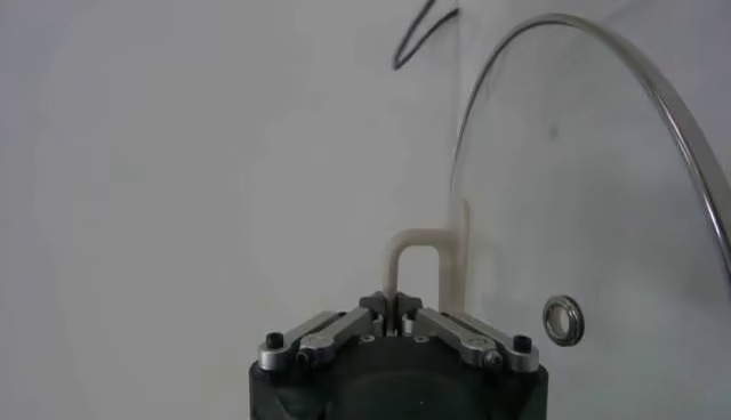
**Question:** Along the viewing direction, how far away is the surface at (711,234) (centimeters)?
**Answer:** That's 15.4 cm.

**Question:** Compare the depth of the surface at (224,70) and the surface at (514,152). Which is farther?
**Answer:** It's the surface at (224,70).

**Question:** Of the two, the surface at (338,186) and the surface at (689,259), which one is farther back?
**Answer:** The surface at (338,186) is deeper.

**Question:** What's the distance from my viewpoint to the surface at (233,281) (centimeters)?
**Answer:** Its depth is about 54.6 cm.

